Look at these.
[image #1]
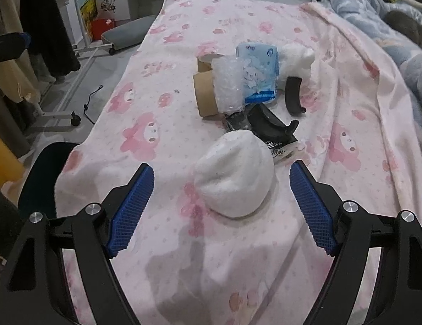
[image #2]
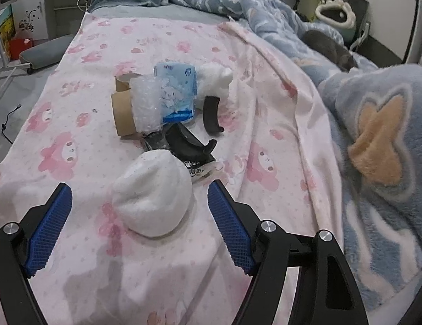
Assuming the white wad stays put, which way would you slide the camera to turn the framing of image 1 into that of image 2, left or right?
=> right
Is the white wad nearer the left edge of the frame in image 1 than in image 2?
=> no
